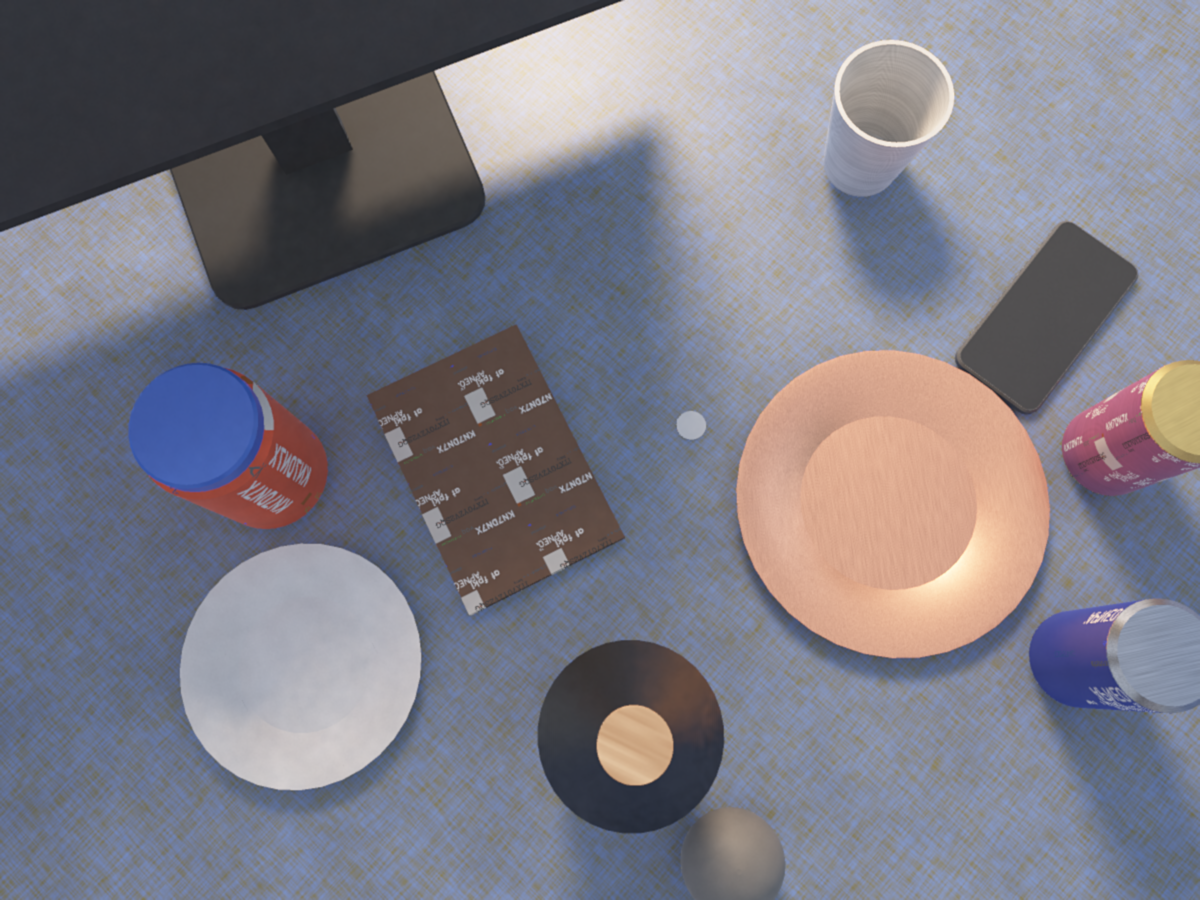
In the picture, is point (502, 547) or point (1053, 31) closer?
point (502, 547)

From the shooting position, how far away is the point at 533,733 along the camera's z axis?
0.702 m

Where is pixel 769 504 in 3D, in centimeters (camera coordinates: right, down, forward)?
(12.1, 3.9, 72.5)

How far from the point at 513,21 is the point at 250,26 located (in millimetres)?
182

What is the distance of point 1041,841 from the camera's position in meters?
0.684

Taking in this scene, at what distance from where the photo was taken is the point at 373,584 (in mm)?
712

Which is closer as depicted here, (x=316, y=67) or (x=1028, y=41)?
(x=316, y=67)

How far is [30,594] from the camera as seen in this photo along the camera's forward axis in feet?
2.382

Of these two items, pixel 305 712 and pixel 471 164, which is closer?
pixel 305 712

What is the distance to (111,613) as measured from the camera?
72.3 cm

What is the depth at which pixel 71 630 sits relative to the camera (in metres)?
0.720

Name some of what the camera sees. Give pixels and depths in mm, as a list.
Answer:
- bottle (630,736): 402 mm
- phone (1046,317): 757 mm

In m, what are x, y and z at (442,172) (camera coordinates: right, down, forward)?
(-0.122, -0.214, 0.785)

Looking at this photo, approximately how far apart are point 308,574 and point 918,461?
44.5 centimetres

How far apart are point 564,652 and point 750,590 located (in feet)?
0.456

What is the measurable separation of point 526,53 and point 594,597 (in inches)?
17.26

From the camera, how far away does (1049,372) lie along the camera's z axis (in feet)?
2.453

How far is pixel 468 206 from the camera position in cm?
77.9
